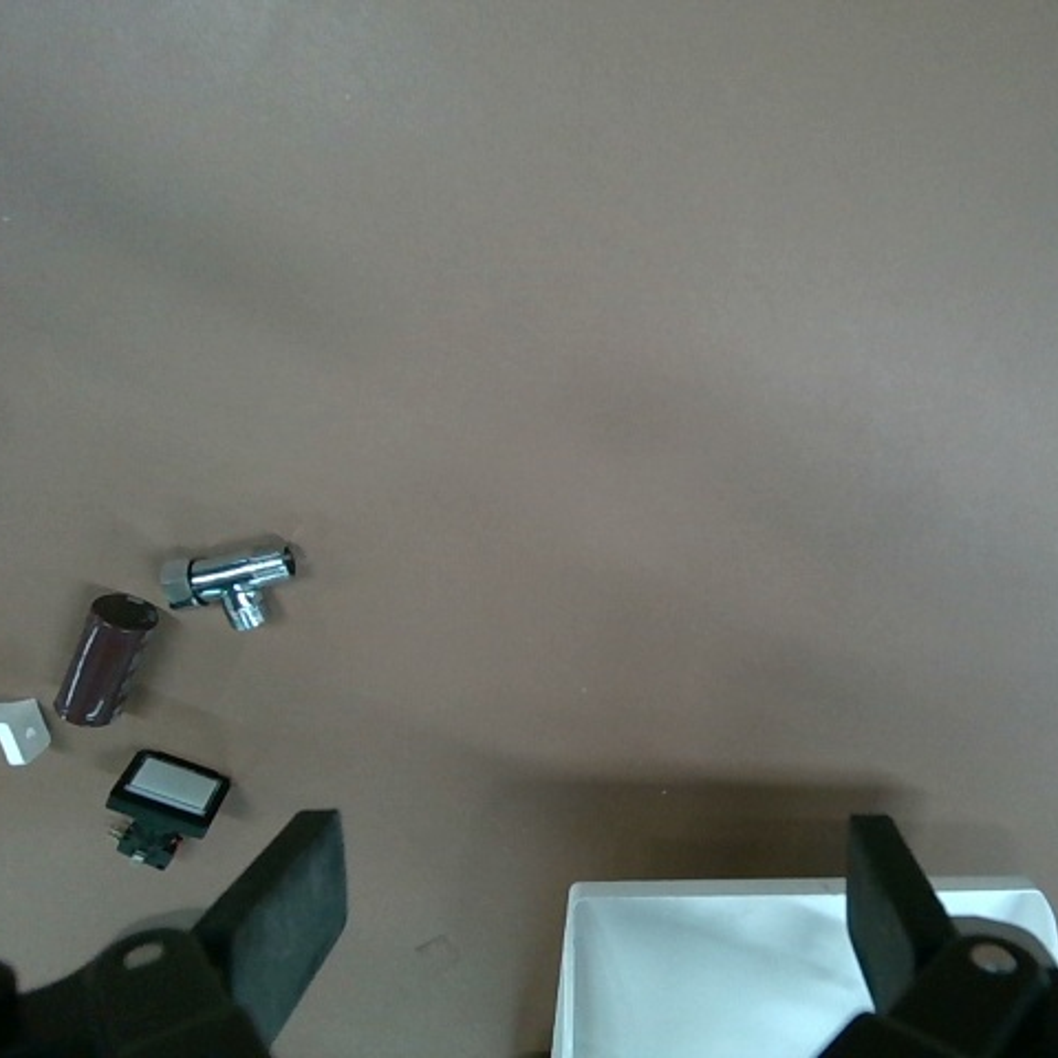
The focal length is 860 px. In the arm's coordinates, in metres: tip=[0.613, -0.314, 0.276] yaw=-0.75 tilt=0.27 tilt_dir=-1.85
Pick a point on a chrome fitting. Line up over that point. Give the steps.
Chrome fitting: at (236, 578)
Spot straight below the gripper: (554, 483)
Error right in the picture ≈ -0.154 m
Error up in the picture ≈ -0.034 m
Picture right, in the arm's axes = (cos(yaw), sin(yaw)) = (cos(-0.75), sin(-0.75)) = (0.732, -0.682)
Picture up, in the arm's axes = (-sin(yaw), cos(yaw)) = (0.682, 0.732)
Move = error right × picture right + error up × picture up = -0.154 × (0.732, -0.682) + (-0.034) × (0.682, 0.732) = (-0.136, 0.080) m
Goal = tip + move = (0.613, -0.314) + (-0.136, 0.080) = (0.477, -0.234) m
Length of the move = √((-0.136)² + 0.080²) = 0.158 m
Lined up before the move (within 0.02 m)? 0.158 ≥ 0.02, so no
